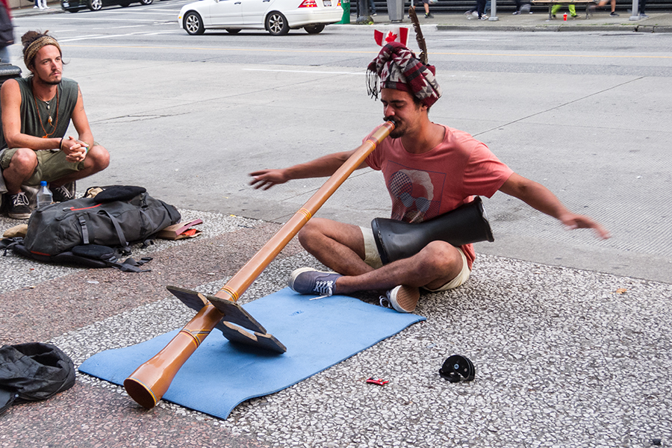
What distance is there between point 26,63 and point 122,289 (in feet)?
6.45

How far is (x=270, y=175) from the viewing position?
374cm

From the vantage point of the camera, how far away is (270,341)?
9.39 ft

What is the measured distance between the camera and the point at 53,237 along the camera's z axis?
4.16 meters

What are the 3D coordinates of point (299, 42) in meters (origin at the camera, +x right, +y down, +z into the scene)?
(-0.85, -4.26, 17.05)

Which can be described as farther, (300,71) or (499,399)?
(300,71)

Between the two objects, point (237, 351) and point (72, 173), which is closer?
point (237, 351)

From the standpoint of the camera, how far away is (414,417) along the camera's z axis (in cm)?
255

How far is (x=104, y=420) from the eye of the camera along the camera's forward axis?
2.56 meters

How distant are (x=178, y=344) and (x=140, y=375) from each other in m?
0.18

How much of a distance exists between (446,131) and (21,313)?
2.21 m

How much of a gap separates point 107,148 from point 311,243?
4.41 metres

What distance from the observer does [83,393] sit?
2.76m

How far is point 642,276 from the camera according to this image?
3791mm

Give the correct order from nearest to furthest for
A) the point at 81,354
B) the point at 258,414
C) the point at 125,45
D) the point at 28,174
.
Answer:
the point at 258,414 < the point at 81,354 < the point at 28,174 < the point at 125,45

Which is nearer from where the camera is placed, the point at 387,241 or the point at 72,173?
the point at 387,241

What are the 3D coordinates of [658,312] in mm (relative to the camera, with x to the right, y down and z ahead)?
(1482, 406, 3342)

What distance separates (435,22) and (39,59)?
1772 cm

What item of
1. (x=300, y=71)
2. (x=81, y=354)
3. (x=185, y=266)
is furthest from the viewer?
(x=300, y=71)

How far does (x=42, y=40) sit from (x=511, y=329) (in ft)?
11.5

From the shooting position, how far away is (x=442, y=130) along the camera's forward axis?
134 inches

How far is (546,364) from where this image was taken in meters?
2.90

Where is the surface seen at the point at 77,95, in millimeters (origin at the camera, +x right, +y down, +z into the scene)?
(-1840, -911, 5180)
